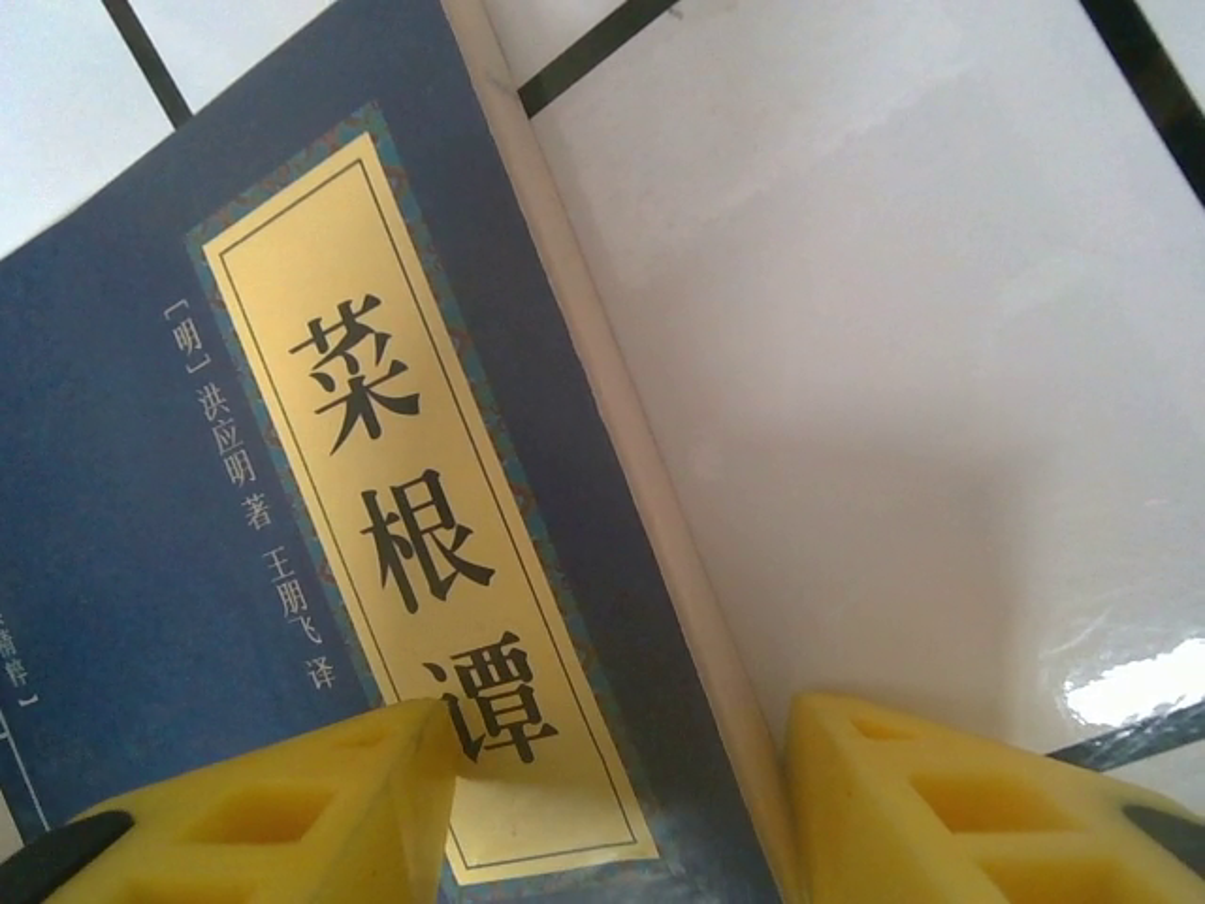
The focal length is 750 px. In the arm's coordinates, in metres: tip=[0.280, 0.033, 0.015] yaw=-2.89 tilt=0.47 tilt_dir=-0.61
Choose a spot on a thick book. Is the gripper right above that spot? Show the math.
Thick book: at (332, 471)
Going straight down, the gripper lands at: (618, 734)
Error right in the picture: about -0.035 m
Error up in the picture: about 0.034 m
Picture right, in the arm's axes = (cos(yaw), sin(yaw)) = (cos(-2.89), sin(-2.89)) = (-0.969, -0.249)
Picture up, in the arm's axes = (-sin(yaw), cos(yaw)) = (0.249, -0.969)
Move = error right * picture right + error up * picture up = -0.035 * (-0.969, -0.249) + 0.034 * (0.249, -0.969) = (0.042, -0.024) m
Target = tip + move = (0.280, 0.033) + (0.042, -0.024) = (0.322, 0.009) m
Length of the move = sqrt(0.042^2 + (-0.024)^2) = 0.048 m
Lined up (within 0.02 m)? 0.048 >= 0.02, so no
